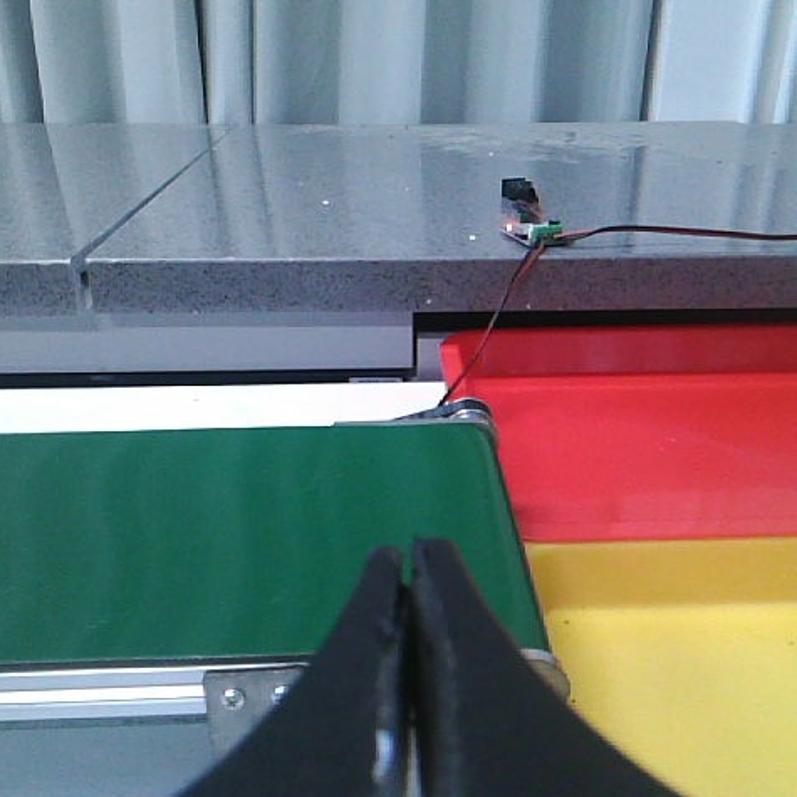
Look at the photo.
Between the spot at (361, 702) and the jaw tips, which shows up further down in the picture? In the picture, the spot at (361, 702) appears further down.
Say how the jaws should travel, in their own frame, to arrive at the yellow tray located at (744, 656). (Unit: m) Go 0.14 metres to the right, 0.15 metres down and 0.18 metres forward.
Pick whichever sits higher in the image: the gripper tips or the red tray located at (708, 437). The red tray located at (708, 437) is higher in the image.
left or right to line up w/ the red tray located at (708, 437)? Right, I think.
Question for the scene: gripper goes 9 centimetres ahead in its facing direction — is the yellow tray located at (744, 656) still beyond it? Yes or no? yes
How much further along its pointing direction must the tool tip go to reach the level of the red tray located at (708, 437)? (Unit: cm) I'd say 37 centimetres.
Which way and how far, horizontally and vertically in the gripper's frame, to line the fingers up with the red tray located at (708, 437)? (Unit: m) The sideways and vertical offset from the gripper's axis to the red tray located at (708, 437) is 0.19 metres to the right and 0.14 metres down.
